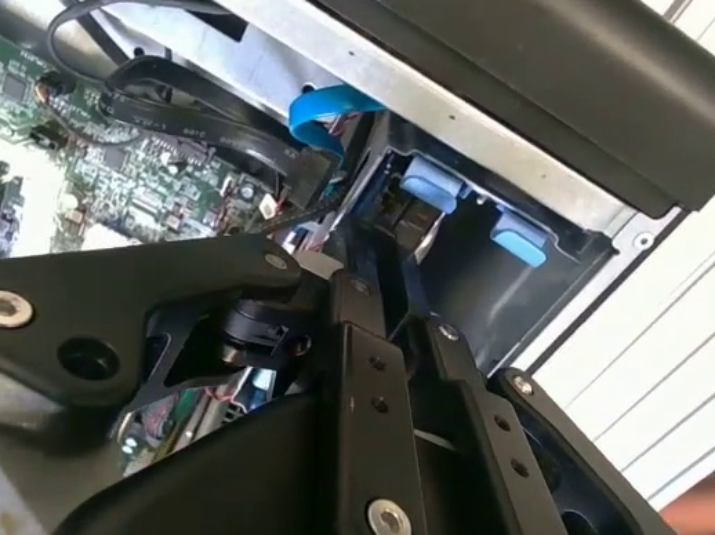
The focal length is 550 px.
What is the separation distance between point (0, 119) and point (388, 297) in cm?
27.0

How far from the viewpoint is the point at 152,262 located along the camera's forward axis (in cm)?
9.3

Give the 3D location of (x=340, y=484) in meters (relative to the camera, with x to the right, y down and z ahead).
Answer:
(-0.002, 0.027, 0.068)

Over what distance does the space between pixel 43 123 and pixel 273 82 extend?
17.2 centimetres

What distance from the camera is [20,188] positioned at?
31.4 centimetres

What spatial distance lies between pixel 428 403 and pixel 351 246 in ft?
0.191

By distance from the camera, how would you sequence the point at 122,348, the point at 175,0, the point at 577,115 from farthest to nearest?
the point at 175,0 > the point at 577,115 > the point at 122,348

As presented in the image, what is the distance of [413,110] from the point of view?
0.429 feet

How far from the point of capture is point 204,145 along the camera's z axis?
290 mm

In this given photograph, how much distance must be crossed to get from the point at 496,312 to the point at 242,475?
0.144 meters

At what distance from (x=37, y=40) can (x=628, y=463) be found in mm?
477

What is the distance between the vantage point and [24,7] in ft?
0.918

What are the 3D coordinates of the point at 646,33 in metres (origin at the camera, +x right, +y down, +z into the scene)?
(0.065, -0.053, 0.124)

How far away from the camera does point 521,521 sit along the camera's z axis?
0.237ft

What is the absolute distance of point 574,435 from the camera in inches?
4.36

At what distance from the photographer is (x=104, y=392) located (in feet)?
0.217

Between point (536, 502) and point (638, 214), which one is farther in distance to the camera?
point (638, 214)

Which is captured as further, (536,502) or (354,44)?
(354,44)

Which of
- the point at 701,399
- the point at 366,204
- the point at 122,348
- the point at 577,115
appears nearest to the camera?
the point at 122,348

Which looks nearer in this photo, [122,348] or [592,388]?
[122,348]

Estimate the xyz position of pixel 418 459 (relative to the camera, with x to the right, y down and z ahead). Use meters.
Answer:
(0.010, 0.031, 0.087)

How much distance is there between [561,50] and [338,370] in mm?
87

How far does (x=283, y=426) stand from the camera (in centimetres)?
8.1
